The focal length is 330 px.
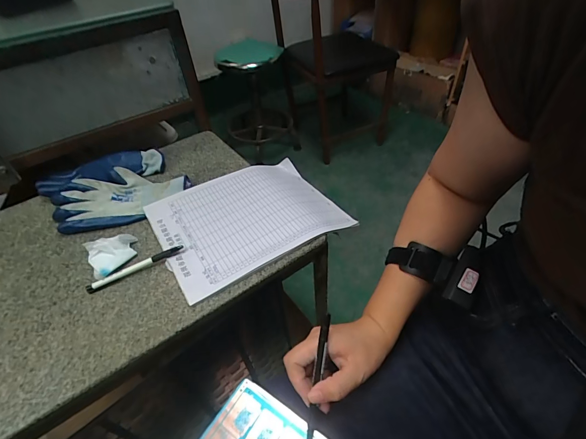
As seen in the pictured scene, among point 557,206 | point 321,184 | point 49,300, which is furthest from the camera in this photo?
point 321,184

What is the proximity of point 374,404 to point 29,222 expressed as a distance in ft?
1.959

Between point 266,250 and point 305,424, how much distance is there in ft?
0.706

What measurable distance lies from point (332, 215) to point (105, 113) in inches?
17.87

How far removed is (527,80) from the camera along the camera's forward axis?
0.651 ft

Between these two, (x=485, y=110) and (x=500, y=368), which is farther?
(x=500, y=368)

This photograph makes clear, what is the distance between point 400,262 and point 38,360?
0.433 meters

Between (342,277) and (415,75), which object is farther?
(415,75)

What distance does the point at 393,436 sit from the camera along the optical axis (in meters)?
0.333

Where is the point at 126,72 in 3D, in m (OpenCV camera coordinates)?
(-0.299, -0.265, 0.586)

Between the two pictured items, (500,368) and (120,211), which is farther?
(120,211)

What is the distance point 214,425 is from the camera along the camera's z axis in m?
0.338

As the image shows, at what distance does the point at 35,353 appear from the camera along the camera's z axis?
38.4 centimetres

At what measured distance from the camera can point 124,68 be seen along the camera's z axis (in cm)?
58.1

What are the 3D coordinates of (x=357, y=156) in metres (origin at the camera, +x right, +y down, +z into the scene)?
(0.298, -0.291, 1.502)

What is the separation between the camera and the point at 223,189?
22.15 inches

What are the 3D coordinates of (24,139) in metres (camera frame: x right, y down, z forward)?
(-0.450, -0.134, 0.545)

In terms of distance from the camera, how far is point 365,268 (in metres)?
1.047

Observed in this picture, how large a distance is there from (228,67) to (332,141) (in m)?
0.543

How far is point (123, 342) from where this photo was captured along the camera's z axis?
385 millimetres

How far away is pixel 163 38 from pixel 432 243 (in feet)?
1.857

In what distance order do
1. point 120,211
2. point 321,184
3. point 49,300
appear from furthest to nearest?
point 321,184
point 120,211
point 49,300

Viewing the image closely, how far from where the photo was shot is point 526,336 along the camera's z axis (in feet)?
0.957
